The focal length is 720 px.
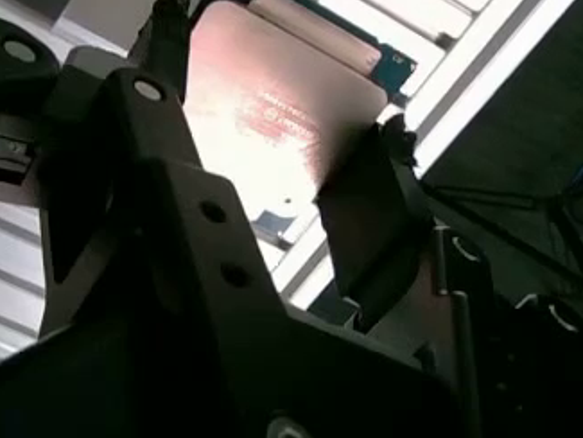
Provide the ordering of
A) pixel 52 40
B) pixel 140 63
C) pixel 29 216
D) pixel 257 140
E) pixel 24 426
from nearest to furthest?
pixel 24 426 < pixel 140 63 < pixel 257 140 < pixel 52 40 < pixel 29 216

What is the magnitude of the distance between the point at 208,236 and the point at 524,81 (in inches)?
52.99

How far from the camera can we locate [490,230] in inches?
53.06

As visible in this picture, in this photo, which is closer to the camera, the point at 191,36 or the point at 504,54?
the point at 191,36

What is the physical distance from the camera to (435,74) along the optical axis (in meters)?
0.388

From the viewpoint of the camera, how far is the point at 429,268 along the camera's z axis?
4.63 inches

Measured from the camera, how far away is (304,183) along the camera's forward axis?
0.511 ft

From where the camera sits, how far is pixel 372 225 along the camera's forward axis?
0.139 meters

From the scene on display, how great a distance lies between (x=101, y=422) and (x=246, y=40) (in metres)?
0.087

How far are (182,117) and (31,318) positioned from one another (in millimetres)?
425

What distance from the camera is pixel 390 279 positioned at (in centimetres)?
13.0

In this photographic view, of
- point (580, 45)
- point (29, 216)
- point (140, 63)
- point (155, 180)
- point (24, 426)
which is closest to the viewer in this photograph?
point (24, 426)

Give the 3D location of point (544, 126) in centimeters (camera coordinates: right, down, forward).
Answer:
(47.5, -17.7, 138.5)

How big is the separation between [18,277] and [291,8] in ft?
1.267

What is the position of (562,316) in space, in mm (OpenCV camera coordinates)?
(41, 15, 115)

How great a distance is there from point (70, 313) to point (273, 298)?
0.105ft

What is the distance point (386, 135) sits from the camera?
14.7 cm

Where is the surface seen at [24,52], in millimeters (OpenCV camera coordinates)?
(-40, -25, 102)

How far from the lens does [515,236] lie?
1.387 metres

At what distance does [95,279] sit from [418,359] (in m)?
0.044

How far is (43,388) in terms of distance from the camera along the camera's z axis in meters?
0.066

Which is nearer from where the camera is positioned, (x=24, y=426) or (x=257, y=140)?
(x=24, y=426)

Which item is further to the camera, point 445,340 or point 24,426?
point 445,340
